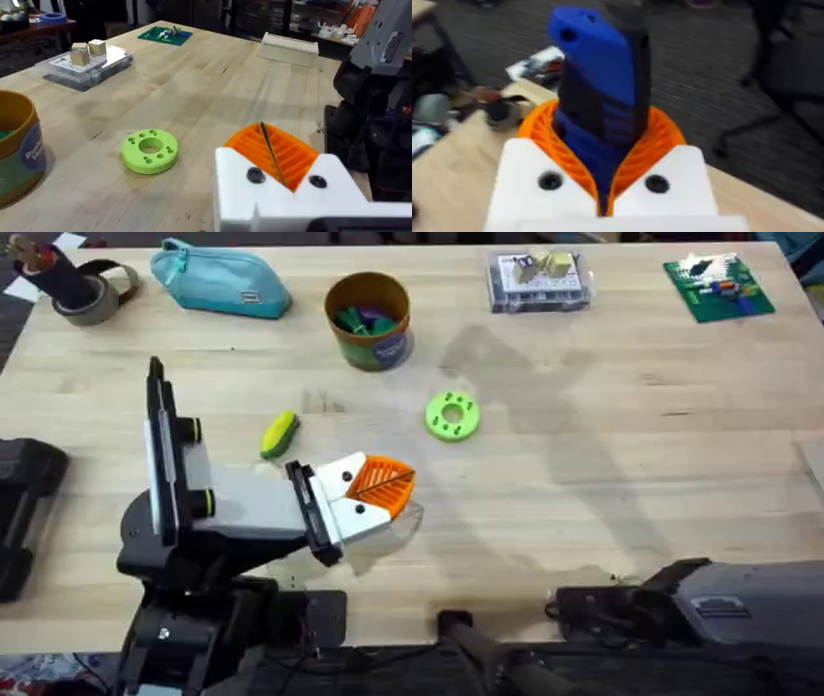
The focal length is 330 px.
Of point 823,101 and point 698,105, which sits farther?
point 698,105

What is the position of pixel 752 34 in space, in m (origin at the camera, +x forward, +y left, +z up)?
(2.705, -1.087, 0.668)

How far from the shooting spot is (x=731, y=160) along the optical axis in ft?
6.107

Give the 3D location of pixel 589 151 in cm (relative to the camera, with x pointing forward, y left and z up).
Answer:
(17.2, 1.5, -1.9)

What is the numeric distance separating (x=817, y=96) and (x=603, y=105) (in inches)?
55.57

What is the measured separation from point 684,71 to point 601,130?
240.2cm

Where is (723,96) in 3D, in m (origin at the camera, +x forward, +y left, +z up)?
(2.238, -0.702, 0.131)

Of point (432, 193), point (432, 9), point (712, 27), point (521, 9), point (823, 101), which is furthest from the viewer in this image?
point (521, 9)

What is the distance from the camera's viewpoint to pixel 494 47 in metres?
3.182

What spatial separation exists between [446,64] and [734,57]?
210.7cm

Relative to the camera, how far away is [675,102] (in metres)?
2.279

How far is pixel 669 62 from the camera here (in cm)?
261.6

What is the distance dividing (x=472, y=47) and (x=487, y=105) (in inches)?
105.96

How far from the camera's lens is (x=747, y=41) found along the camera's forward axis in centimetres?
264.3

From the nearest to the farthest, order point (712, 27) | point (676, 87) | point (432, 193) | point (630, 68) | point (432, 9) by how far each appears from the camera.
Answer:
point (630, 68), point (432, 193), point (432, 9), point (676, 87), point (712, 27)

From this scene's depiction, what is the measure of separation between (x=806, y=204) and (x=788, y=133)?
1.449 feet

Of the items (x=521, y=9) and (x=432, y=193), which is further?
(x=521, y=9)

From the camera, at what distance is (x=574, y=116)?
0.556ft

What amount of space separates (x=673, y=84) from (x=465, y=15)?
9.758 ft

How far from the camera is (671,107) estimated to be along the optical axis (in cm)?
224.9

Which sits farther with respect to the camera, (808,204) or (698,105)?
(698,105)

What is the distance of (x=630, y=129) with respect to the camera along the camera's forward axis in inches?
6.55

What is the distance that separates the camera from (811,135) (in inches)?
68.24
